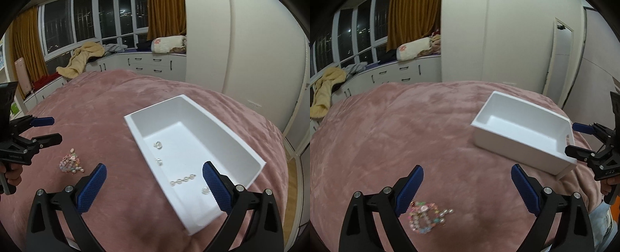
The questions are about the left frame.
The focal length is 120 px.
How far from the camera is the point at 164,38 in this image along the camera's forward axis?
1204mm

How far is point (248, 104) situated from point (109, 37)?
2926 mm

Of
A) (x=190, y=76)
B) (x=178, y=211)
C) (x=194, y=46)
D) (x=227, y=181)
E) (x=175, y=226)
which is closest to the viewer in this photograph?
(x=227, y=181)

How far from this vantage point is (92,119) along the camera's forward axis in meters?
0.429

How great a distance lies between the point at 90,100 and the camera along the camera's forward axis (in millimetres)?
523

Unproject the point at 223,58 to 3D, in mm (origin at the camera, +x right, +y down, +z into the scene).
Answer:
(564, -579, 730)

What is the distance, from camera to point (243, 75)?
773 mm

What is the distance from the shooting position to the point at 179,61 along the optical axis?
4.210 ft

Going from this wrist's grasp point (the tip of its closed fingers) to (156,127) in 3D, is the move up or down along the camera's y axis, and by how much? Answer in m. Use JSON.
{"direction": "up", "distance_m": 0.041}

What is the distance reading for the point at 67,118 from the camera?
1.407 ft

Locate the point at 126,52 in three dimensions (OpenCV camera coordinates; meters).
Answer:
(-0.472, -1.262, 1.661)

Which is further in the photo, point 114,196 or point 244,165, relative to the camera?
point 114,196

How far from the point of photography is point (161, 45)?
1246mm

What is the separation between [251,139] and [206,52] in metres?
0.858

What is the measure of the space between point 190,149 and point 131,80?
55.2cm

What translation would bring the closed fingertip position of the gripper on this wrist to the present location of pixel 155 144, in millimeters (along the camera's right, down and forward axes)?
(2, 9, 212)

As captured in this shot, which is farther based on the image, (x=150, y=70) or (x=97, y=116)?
(x=150, y=70)

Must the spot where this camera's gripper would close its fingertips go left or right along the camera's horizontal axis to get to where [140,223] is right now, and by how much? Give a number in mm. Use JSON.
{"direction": "left", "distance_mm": 30}

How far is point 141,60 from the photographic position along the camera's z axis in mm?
1605

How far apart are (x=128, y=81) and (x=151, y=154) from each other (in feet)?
1.909

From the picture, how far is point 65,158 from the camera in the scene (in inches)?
11.91

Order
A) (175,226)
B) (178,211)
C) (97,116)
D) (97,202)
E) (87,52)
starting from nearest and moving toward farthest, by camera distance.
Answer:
(178,211) < (175,226) < (97,202) < (97,116) < (87,52)

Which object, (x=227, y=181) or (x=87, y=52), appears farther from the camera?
(x=87, y=52)

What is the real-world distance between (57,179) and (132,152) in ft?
0.860

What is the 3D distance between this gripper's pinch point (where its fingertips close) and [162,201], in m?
0.146

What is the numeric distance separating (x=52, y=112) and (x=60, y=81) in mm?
1241

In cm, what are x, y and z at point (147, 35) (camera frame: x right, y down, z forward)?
(-12.8, -171.0, 170.4)
